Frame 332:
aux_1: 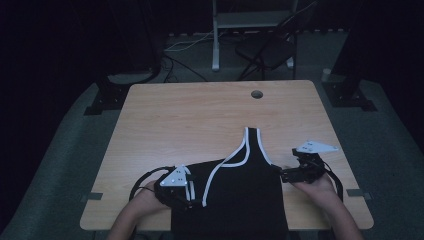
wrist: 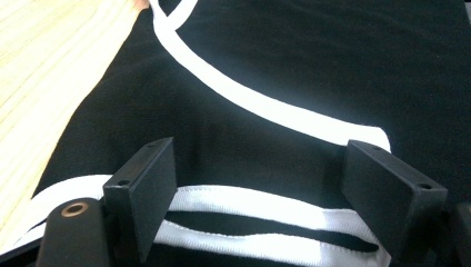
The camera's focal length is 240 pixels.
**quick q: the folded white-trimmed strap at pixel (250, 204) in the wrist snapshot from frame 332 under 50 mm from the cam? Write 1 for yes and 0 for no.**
0

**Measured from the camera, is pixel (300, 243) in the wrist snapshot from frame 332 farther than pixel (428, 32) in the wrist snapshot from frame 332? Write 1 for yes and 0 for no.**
0

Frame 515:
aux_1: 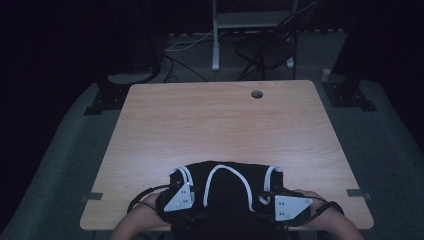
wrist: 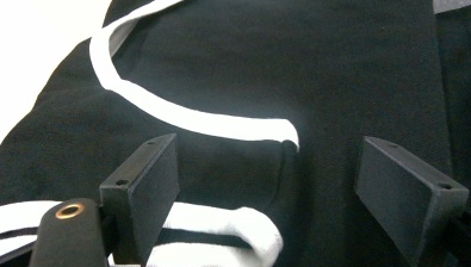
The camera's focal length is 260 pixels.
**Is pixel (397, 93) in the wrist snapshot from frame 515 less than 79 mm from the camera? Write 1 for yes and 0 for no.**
0

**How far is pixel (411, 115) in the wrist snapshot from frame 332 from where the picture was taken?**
125 mm.

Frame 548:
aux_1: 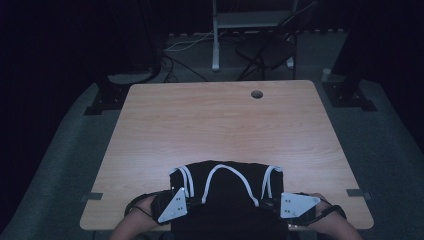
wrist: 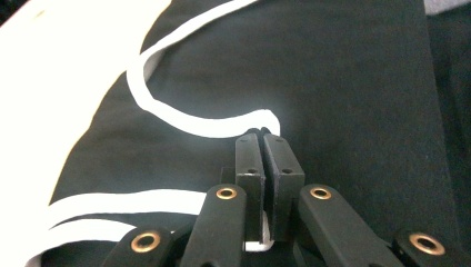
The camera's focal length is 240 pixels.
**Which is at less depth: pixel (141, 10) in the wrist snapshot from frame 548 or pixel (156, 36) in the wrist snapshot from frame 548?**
Pixel (156, 36) in the wrist snapshot from frame 548.

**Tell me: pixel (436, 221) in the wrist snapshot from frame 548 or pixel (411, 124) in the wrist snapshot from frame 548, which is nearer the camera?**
Pixel (436, 221) in the wrist snapshot from frame 548.

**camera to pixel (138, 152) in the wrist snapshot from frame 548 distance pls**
132 mm.

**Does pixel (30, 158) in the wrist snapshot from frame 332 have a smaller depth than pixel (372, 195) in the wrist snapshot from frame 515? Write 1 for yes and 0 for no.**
0

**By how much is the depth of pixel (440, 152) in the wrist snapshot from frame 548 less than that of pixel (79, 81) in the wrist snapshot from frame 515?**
41 mm.

